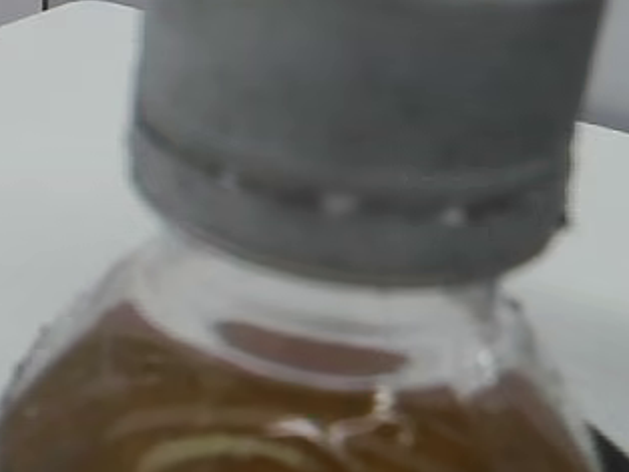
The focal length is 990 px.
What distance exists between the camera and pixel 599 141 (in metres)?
0.517

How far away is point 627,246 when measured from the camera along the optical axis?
42.1cm

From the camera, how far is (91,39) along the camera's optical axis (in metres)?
0.550

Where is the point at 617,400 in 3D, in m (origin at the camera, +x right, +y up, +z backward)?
(0.096, -0.052, -0.326)

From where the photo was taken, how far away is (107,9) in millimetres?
599

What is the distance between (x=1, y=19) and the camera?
63.7 centimetres

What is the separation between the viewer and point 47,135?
0.436 m

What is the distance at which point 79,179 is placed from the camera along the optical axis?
40.3 centimetres

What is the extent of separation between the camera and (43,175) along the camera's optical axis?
403mm

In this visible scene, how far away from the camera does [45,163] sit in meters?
0.411
